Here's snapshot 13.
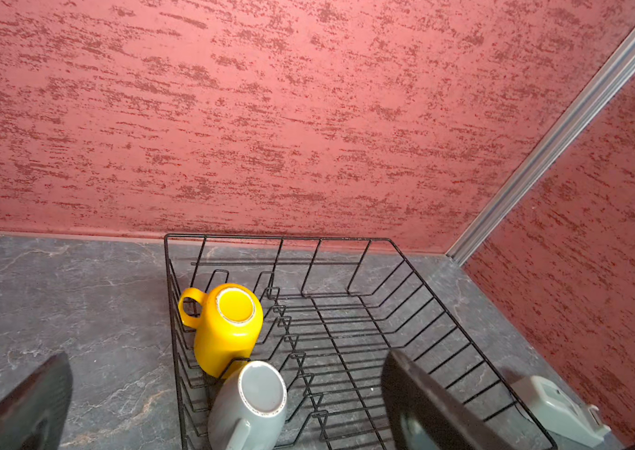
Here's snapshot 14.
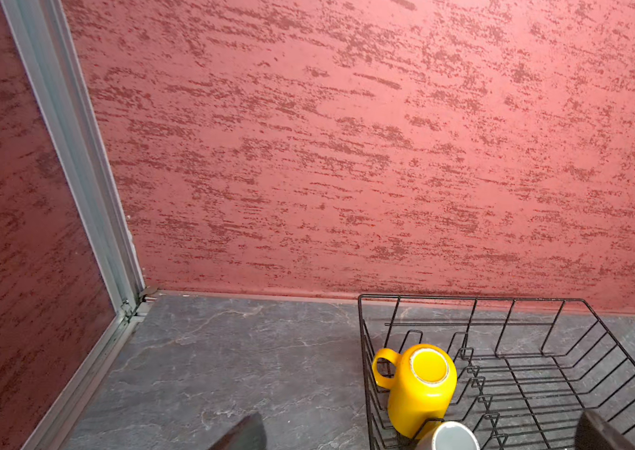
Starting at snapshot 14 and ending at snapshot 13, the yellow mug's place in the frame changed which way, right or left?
Left
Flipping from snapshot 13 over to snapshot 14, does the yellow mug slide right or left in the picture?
Right
